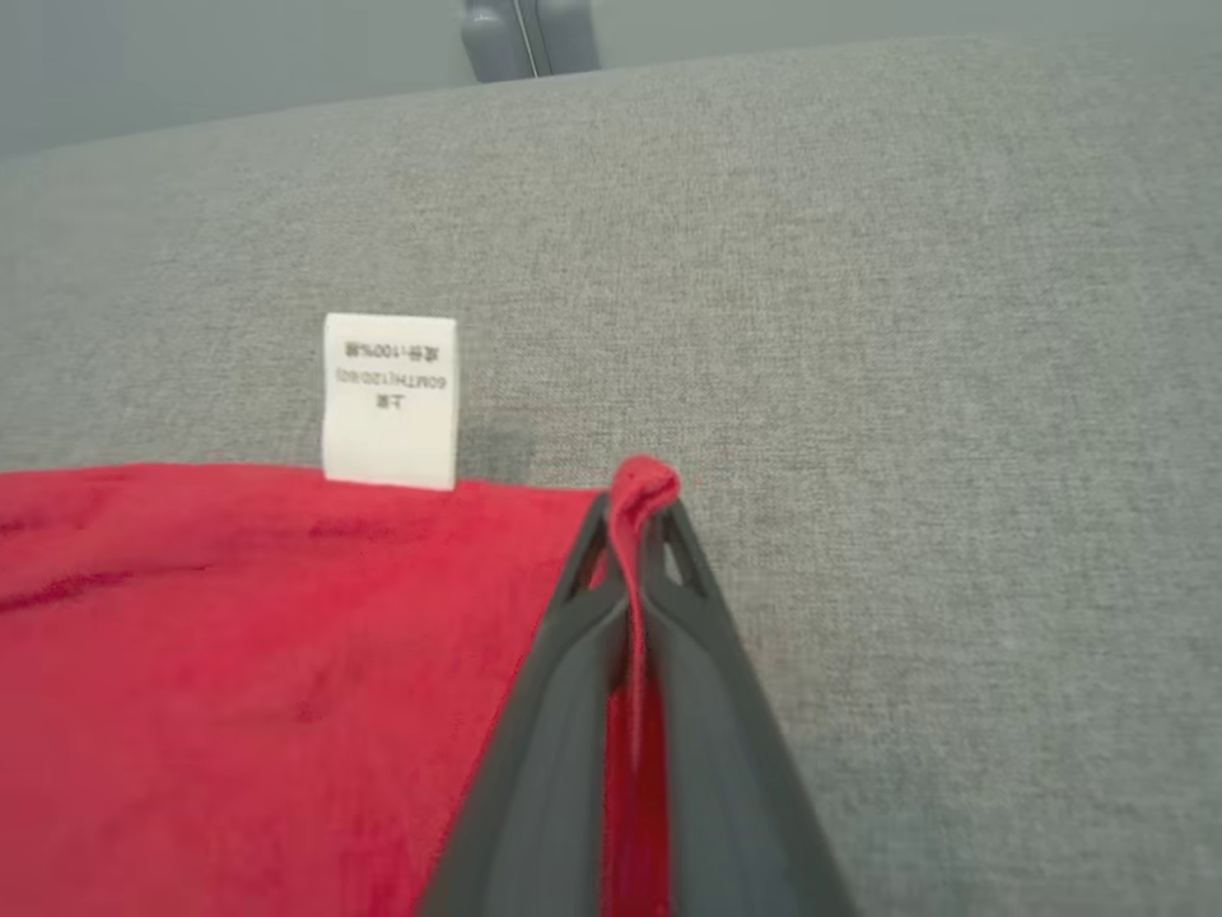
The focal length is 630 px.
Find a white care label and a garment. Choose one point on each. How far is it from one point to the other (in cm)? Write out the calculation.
White care label: at (388, 352), depth ≈ 13.0 cm
Garment: at (157, 666), depth ≈ 12.6 cm
Gap in the image plane ≈ 8.0 cm
Depth gap = 13.0 - 12.6 = 0.4 cm
Total distance = sqrt(gap in the image plane^2 + depth gap^2) = sqrt(8.0^2 + 0.4^2) = 8.0 cm
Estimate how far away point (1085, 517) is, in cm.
12.6
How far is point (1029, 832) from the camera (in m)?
0.104
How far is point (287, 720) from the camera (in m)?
0.118
